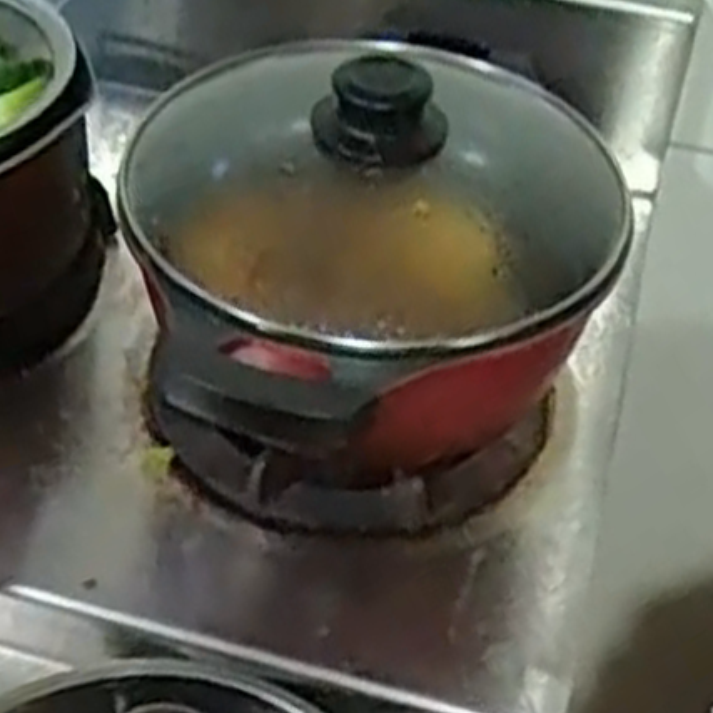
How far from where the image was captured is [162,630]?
0.641 meters

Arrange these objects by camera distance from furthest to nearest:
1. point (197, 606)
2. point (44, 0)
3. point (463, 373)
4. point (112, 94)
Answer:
point (112, 94)
point (44, 0)
point (197, 606)
point (463, 373)

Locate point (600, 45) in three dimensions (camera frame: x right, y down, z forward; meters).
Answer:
(0.163, -0.207, 0.876)

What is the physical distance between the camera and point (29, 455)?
697mm

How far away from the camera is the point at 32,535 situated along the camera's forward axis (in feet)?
2.184

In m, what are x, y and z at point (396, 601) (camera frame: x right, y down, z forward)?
(0.019, 0.118, 0.655)

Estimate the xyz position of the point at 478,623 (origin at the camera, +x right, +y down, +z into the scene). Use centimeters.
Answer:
(5.9, 12.8, 65.2)

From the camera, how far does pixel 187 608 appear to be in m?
0.655

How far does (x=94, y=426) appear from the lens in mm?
715

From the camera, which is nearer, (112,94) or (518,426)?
(518,426)

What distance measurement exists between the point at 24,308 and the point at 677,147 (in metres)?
0.441

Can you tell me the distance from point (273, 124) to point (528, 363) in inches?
7.79

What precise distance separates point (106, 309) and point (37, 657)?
0.216 metres

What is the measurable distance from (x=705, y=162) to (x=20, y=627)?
0.528 m

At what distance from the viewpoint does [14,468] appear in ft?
2.270

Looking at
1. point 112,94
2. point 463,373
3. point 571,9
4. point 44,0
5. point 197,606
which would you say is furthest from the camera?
point 112,94

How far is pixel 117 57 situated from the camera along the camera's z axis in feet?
3.046

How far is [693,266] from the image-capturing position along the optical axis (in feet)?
2.987

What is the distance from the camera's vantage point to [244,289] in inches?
24.50

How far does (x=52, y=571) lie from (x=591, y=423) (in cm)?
29.5

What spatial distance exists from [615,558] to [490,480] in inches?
14.62

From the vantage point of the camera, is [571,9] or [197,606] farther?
[571,9]

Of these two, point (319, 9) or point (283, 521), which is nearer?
point (283, 521)
